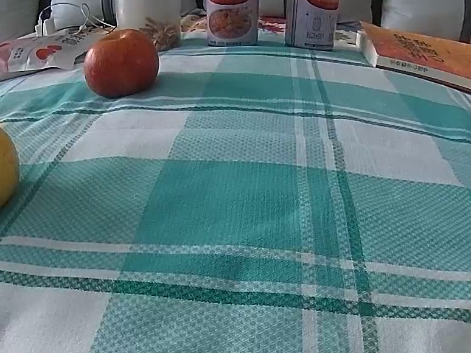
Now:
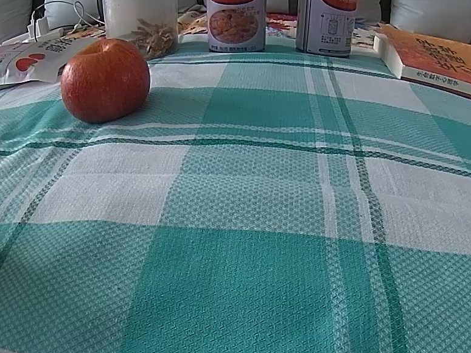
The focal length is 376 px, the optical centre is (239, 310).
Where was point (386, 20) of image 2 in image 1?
[376, 22]
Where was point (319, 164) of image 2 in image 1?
[295, 122]
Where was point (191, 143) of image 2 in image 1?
[193, 109]
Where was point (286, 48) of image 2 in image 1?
[276, 44]
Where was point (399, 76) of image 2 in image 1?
[374, 64]
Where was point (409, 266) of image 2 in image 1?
[364, 185]
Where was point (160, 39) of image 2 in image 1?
[166, 35]
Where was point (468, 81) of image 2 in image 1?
[438, 68]
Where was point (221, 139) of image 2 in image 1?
[217, 106]
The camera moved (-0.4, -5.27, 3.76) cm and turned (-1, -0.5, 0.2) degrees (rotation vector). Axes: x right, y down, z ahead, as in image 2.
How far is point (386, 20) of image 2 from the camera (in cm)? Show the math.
Match in image 1: (376, 22)
Lens distortion: too large to triangulate
Estimated depth ≈ 85.3 cm
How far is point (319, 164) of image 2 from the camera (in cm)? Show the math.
Match in image 1: (295, 122)
Lens distortion: too large to triangulate
Estimated depth ≈ 19.3 cm
